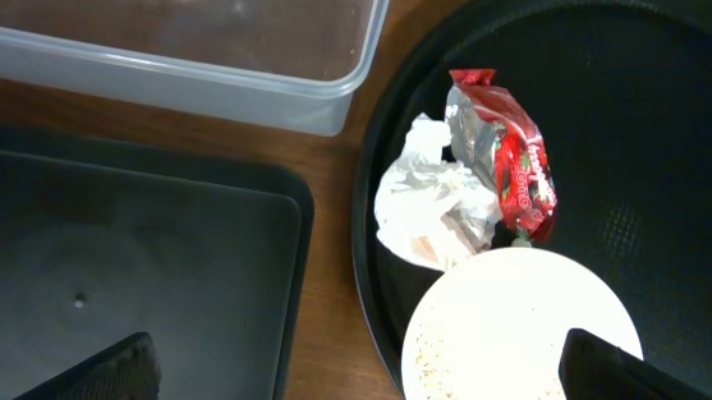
Find x, y, z, in centimetres, such that the red wrapper is at the fingertip point plus (x, y, z) along the camera axes x right, y down, z forward. (9.3, -4.4, 14.0)
